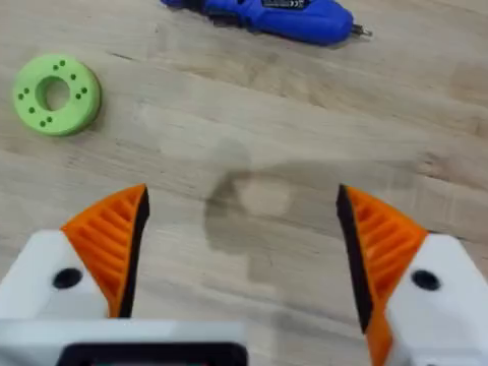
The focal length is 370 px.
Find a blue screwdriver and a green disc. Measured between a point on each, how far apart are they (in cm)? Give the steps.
Blue screwdriver: pixel (313, 21), depth ~ 38.0 cm
Green disc: pixel (51, 67), depth ~ 40.2 cm
Gap across the image ~ 28.3 cm
Depth gap = 40.2 - 38.0 = 2.2 cm
Straight-line distance = sqrt(gap across the image**2 + depth gap**2) = sqrt(28.3**2 + 2.2**2) = 28.4 cm
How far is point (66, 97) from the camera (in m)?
0.42
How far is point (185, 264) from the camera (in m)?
0.42
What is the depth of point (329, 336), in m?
0.42
